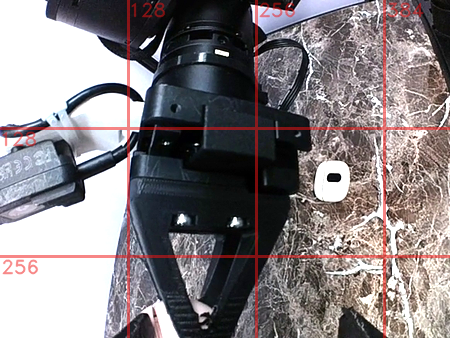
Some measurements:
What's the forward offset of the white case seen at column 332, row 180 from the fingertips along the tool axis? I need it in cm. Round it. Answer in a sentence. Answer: Along where the gripper points, the separation between its tips and the white case seen at column 332, row 180 is 24 centimetres.
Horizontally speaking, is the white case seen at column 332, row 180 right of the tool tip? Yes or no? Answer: yes
